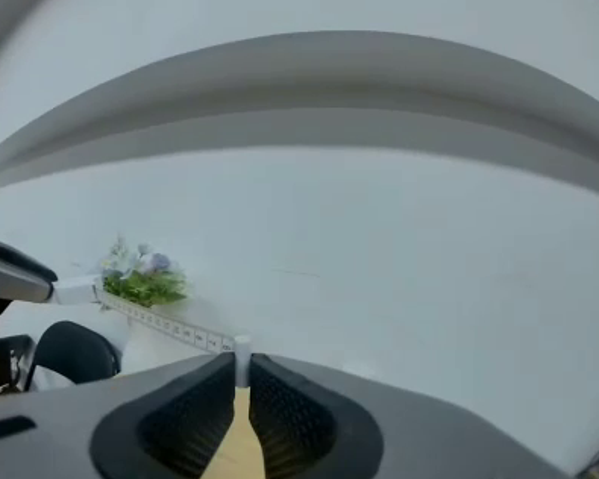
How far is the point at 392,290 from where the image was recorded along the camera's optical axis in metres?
0.48

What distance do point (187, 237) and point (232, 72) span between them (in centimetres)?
40.7

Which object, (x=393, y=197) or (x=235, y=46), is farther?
(x=393, y=197)

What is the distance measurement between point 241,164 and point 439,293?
1.716ft

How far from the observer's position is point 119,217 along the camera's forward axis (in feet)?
1.74

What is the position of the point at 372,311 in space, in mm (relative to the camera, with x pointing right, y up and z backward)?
(158, -151, -480)

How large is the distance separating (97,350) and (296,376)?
0.72 m

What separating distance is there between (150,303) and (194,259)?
0.514 ft

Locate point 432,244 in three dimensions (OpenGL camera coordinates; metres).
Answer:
(0.286, -0.010, -0.476)

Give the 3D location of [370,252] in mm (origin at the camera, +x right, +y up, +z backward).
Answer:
(149, -26, -484)

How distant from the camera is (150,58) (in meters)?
0.36

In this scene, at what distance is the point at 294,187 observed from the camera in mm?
499

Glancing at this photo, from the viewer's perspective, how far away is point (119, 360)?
0.47 m

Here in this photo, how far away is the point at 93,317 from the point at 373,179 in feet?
2.87

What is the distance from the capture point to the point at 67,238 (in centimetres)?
54.8

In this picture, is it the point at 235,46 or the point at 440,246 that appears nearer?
the point at 235,46

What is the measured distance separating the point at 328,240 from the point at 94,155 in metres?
0.79

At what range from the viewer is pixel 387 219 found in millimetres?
484

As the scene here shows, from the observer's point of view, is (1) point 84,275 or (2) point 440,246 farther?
(1) point 84,275

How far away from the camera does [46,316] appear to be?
522 millimetres

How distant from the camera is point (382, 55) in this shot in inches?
15.16
